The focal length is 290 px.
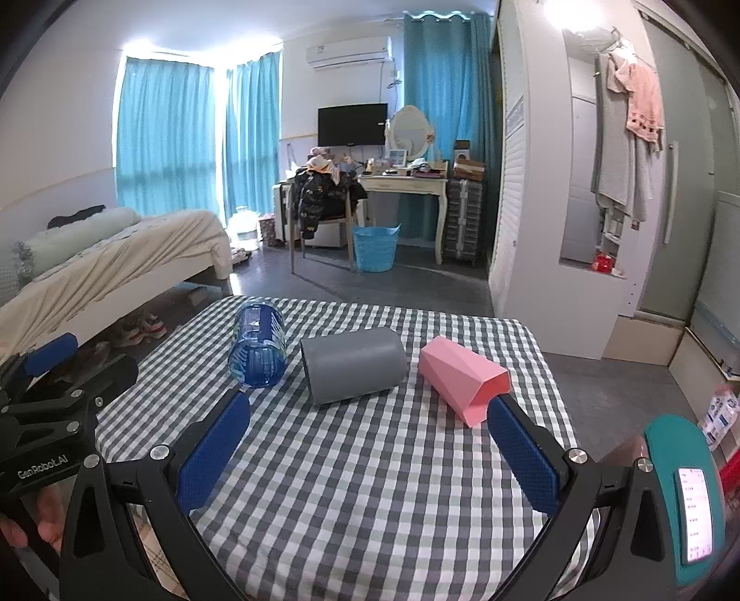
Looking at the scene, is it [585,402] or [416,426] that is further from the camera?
[585,402]

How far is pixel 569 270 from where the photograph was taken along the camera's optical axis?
98.3 centimetres

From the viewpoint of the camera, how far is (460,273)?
2.142 metres

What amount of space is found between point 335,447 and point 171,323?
1644 millimetres

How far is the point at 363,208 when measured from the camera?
2.466 m

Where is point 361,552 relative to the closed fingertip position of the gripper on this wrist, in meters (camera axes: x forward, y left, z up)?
(0.022, 0.008, -0.138)

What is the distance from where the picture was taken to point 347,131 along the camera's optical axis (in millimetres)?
2379

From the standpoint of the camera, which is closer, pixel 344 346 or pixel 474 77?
pixel 344 346

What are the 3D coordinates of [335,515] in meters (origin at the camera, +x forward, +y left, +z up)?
(0.180, 0.027, -0.160)

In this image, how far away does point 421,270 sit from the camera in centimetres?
218.5

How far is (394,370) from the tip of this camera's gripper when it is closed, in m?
0.162

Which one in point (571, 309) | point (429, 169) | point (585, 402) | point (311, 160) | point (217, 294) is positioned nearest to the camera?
point (585, 402)

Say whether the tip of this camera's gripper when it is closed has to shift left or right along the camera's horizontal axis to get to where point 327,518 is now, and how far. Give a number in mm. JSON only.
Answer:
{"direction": "left", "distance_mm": 34}

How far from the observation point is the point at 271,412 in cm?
27.9

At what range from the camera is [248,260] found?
97.48 inches

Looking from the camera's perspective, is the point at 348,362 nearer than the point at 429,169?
Yes

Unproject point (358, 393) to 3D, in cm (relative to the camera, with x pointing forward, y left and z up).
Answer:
(28.4, 1.3, -8.4)

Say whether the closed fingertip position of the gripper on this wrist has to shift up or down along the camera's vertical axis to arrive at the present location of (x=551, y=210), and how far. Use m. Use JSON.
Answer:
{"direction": "up", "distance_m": 0.432}

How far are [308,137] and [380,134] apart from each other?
819mm

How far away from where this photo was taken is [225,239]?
158.1cm

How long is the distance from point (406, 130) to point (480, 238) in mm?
1182

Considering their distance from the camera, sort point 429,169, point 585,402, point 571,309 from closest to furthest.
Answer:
point 585,402 < point 571,309 < point 429,169

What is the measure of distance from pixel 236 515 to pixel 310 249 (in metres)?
2.660

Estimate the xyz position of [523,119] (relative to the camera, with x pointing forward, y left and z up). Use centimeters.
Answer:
(90.5, -66.9, 83.7)

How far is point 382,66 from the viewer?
200.3cm

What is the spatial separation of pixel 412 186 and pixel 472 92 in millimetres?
1135

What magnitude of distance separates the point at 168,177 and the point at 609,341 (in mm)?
4062
